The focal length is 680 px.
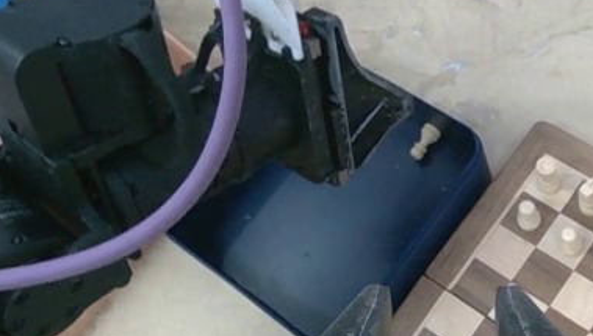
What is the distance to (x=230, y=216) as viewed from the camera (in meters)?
0.571

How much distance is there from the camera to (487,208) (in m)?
0.465

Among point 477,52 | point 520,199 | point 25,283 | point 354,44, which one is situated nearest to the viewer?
point 25,283

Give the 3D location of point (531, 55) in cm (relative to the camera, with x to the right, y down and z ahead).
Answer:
(18.8, -9.2, 53.1)

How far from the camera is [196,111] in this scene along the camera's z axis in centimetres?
35.2

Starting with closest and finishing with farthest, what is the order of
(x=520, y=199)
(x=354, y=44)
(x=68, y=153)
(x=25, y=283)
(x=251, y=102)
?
1. (x=25, y=283)
2. (x=68, y=153)
3. (x=251, y=102)
4. (x=520, y=199)
5. (x=354, y=44)

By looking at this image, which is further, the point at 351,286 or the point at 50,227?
the point at 351,286

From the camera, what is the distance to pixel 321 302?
50.9 centimetres

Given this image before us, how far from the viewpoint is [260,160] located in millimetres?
371

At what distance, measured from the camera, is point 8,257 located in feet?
0.946

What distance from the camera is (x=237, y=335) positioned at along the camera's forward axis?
52.7 cm

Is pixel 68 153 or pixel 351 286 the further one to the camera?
pixel 351 286

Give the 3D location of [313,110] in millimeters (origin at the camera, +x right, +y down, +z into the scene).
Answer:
(11, -30, 371)

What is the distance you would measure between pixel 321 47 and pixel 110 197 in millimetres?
130

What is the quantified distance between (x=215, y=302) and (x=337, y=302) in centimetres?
10.1

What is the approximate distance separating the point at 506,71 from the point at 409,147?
0.101 m

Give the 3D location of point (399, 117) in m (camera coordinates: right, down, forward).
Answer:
(0.069, -0.033, 0.450)

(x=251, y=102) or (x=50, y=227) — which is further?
(x=251, y=102)

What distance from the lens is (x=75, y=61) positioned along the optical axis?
28.5 cm

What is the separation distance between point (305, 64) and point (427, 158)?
7.74 inches

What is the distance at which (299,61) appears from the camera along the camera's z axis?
357 millimetres

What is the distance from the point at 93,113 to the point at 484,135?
311 mm
